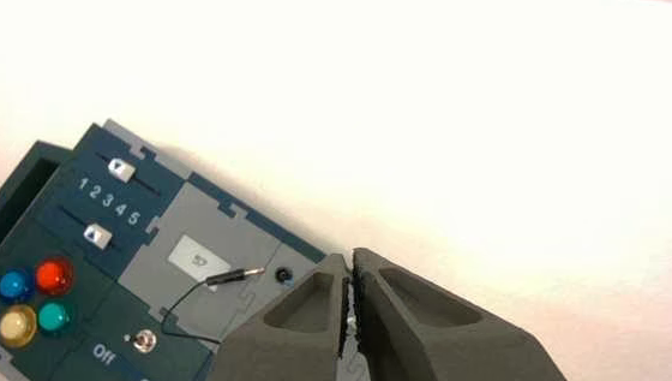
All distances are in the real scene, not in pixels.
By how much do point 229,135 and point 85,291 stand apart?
203mm

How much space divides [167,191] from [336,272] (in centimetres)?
34.1

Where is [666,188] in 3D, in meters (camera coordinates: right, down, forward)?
(0.300, -0.002, 0.469)

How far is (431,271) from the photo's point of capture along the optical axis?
472mm

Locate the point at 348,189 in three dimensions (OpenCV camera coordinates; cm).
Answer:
(1.2, -0.1, 49.8)

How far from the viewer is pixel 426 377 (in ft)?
0.260

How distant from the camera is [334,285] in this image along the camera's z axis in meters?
0.109

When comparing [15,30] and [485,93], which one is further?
[15,30]

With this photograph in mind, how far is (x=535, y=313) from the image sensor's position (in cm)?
45.4

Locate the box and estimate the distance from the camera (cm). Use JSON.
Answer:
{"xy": [114, 301], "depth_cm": 40.7}

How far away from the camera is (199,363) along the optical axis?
1.274 feet

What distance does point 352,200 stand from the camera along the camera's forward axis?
49.5cm

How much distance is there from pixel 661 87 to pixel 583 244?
0.175 metres

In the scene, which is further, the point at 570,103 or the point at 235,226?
the point at 570,103

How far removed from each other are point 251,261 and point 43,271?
0.560ft

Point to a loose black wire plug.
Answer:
[227,278]

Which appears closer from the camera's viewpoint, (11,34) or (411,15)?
(411,15)

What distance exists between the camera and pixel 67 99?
55.6cm

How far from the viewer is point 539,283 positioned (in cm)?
46.0
